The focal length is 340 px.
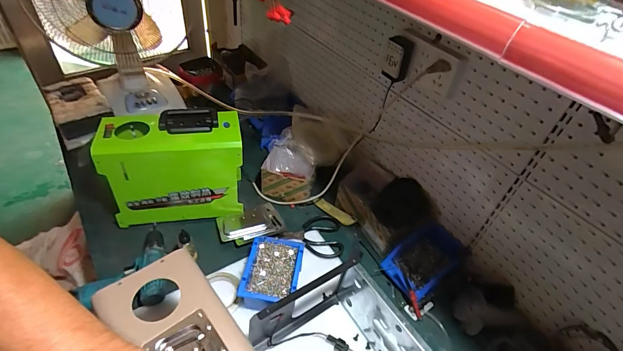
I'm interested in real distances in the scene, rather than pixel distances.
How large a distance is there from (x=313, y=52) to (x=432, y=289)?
739mm

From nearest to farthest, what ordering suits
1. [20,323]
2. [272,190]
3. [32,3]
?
[20,323]
[272,190]
[32,3]

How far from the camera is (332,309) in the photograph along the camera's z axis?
0.740m

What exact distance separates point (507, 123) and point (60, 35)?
1109mm

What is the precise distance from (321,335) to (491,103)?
0.569m

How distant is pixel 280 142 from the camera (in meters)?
0.916

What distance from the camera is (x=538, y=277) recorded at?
0.700 meters

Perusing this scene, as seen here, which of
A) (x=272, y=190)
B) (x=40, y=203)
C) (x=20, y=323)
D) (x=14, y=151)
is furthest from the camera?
(x=14, y=151)

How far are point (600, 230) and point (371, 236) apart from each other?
449 mm

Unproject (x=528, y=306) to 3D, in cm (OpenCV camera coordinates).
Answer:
(46.7, 28.1, 73.5)

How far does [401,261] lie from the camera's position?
2.740ft

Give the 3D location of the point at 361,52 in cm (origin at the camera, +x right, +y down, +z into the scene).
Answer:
(13.5, -32.9, 91.6)

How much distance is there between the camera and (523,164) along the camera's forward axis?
0.646 m

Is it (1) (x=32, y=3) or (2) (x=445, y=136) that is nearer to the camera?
(2) (x=445, y=136)

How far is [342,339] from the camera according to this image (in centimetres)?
69.0

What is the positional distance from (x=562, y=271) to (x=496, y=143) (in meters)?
0.273

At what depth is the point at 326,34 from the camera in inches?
38.88

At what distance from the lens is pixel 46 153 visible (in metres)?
1.876

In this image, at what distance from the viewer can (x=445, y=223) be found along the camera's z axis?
2.818ft

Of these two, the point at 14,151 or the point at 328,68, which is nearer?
the point at 328,68

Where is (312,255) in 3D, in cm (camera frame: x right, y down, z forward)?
(0.3, 19.7, 84.7)

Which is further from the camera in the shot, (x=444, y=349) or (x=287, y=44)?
(x=287, y=44)

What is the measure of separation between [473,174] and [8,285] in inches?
30.02
